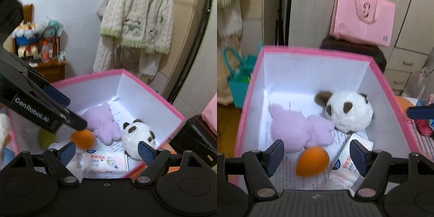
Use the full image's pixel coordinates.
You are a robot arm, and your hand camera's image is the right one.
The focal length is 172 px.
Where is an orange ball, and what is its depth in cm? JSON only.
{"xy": [312, 161], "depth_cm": 22.6}
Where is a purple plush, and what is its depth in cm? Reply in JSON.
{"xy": [300, 130], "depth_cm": 25.3}
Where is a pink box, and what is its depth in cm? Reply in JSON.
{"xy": [393, 104], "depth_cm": 23.2}
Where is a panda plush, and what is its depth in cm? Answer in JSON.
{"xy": [349, 110], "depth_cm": 26.2}
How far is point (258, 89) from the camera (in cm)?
25.6
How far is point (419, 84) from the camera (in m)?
1.093
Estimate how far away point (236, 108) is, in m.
1.126
